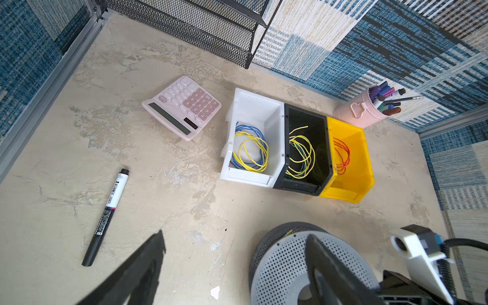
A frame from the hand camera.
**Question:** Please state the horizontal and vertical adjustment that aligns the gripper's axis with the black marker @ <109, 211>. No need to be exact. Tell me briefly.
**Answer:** You'd move 21 cm to the left and 13 cm down.

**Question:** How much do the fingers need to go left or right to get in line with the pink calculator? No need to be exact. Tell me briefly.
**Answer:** From here, 11 cm to the left.

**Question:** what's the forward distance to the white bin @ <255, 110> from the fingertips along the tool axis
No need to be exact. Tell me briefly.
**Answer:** 34 cm ahead.

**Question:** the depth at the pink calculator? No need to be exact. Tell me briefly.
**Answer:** Roughly 38 cm.

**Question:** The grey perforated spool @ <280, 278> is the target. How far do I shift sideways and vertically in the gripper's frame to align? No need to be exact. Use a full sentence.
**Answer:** It's 7 cm to the right and 21 cm down in the gripper's frame.

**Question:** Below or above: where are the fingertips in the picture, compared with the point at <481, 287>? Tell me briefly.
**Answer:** The fingertips appear above the point at <481, 287> in the picture.

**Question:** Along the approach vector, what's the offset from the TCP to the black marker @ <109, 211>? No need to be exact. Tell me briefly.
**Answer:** 15 cm more.

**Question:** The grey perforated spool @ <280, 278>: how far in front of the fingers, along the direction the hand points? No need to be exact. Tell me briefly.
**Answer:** That'd be 9 cm.

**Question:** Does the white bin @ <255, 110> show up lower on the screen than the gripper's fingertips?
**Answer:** No.

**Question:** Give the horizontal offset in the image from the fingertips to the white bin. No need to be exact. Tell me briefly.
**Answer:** Best guess: 5 cm to the right.

